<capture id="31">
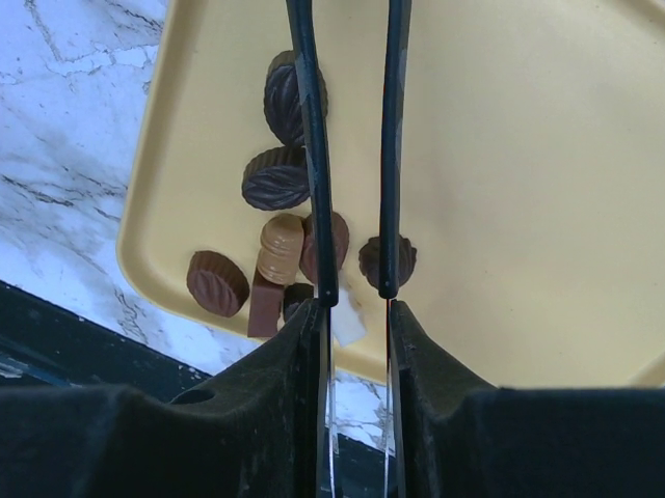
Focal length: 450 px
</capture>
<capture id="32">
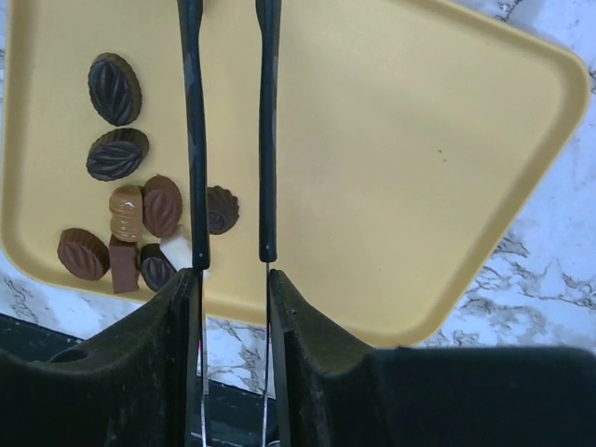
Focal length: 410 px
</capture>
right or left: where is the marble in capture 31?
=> left
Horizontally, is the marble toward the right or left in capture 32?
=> right
